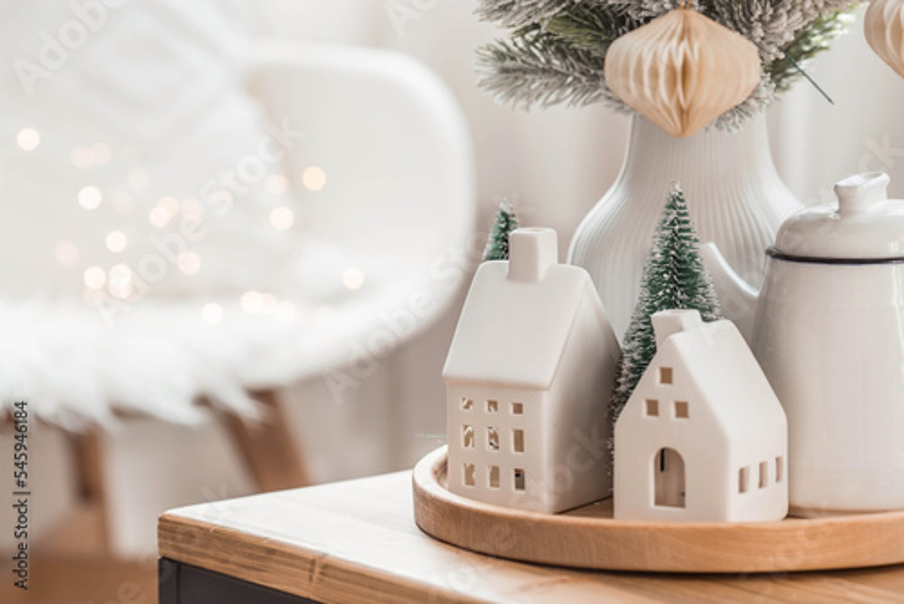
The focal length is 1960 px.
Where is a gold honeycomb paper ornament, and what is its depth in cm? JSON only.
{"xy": [682, 71], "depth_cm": 103.9}
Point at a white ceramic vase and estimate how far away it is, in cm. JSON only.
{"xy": [713, 205], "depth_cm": 115.1}
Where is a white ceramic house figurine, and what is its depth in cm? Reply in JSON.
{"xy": [530, 384], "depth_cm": 104.2}
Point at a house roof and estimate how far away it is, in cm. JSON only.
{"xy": [519, 326], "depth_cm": 106.2}
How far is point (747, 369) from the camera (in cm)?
102.7
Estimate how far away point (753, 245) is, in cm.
114.8
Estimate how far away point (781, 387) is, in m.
1.048
